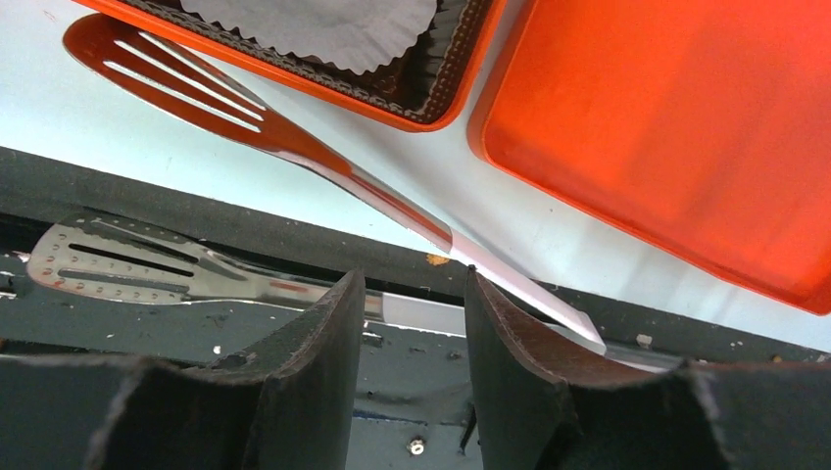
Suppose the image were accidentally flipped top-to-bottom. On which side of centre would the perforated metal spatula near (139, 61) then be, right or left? left
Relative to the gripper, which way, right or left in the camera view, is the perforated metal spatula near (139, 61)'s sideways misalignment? left
